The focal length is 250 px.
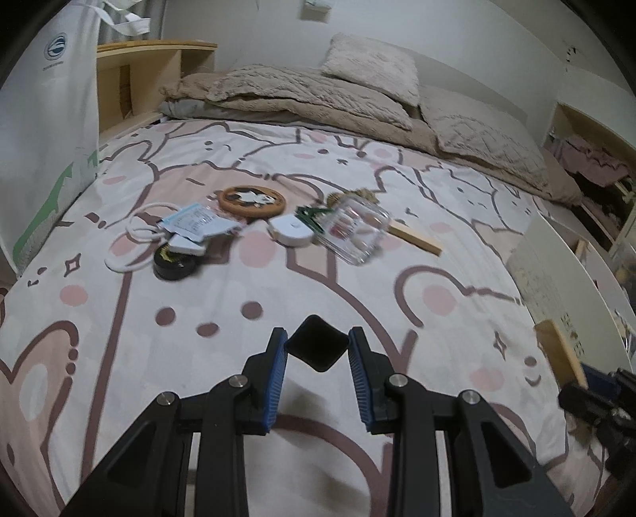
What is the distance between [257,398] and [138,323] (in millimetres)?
167

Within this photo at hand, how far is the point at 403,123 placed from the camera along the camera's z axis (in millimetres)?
655

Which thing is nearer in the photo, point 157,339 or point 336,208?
point 157,339

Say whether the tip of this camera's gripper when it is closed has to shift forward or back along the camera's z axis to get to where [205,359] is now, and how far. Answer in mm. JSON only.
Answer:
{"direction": "forward", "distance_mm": 39}

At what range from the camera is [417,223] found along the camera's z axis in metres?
0.354

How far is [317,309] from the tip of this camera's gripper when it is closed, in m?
0.093

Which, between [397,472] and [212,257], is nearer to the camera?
[397,472]

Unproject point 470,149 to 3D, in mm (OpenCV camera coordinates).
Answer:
(558, -444, 667)

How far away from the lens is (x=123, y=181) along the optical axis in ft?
1.025

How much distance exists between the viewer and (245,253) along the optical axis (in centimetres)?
26.4

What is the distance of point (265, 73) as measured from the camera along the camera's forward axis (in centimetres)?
56.2

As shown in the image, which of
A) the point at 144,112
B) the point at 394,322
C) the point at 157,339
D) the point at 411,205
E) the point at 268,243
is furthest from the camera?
the point at 144,112

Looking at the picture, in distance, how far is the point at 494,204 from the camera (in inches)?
19.59

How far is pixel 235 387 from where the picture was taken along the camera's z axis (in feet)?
0.249

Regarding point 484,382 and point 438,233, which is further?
point 438,233

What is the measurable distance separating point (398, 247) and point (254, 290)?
0.192 m

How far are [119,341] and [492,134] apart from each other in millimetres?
1175

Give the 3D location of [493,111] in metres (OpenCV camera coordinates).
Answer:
(0.830, -0.755, 0.716)

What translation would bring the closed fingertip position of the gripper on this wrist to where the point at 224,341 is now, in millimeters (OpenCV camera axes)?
(-74, 21, 54)

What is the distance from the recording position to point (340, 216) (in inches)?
11.67

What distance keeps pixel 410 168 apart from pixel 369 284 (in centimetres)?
38.3

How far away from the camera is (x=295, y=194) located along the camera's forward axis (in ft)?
1.213

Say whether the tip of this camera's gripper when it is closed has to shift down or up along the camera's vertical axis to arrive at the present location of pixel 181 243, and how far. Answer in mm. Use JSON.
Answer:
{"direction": "up", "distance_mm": 64}

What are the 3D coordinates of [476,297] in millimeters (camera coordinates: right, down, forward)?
(202, 30, 257)

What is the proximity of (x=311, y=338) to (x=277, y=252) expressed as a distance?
0.170 m

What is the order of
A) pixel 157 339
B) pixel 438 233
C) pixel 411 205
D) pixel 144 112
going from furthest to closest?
1. pixel 144 112
2. pixel 411 205
3. pixel 438 233
4. pixel 157 339

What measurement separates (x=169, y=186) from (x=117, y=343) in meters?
0.268
